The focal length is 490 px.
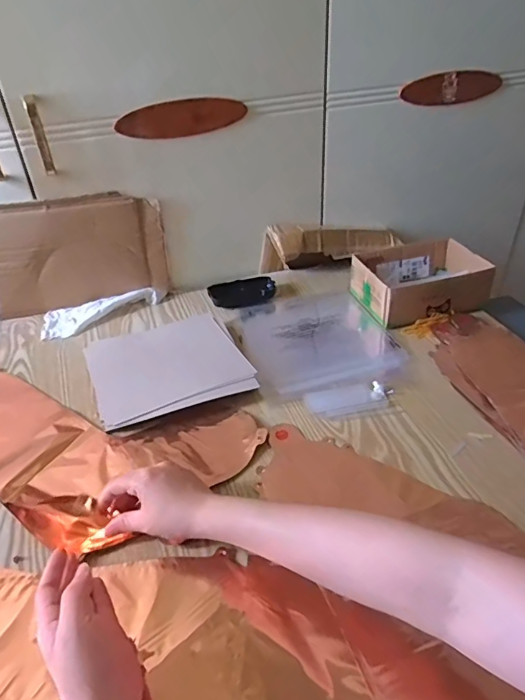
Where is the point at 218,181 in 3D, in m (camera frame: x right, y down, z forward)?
(-0.076, -0.294, 0.856)

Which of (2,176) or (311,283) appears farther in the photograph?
(311,283)

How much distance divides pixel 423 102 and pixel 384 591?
0.852 meters

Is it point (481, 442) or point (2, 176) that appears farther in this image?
point (2, 176)

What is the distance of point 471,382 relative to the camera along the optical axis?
66.2cm

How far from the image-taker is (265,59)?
726mm

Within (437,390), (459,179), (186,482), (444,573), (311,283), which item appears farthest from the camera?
(459,179)

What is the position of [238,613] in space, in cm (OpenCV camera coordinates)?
(-2.1, 22.9, 42.6)

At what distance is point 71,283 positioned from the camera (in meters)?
0.799

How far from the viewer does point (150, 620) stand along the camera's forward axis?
422 millimetres

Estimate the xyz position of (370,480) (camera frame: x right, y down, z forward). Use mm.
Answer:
(118, 143, 539)

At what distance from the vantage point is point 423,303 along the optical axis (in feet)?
2.492

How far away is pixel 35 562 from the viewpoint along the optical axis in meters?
0.472

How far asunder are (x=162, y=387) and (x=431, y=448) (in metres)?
0.345

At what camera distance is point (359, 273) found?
2.653ft

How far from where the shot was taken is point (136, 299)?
83.3 cm

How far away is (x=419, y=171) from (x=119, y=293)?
0.698m

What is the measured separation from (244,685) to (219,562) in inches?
4.22

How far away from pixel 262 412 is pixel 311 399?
67mm

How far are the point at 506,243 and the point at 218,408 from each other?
33.91 inches

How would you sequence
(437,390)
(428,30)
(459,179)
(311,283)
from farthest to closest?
(428,30)
(459,179)
(311,283)
(437,390)

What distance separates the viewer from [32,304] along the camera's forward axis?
79.3cm

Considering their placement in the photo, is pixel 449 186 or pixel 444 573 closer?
pixel 444 573
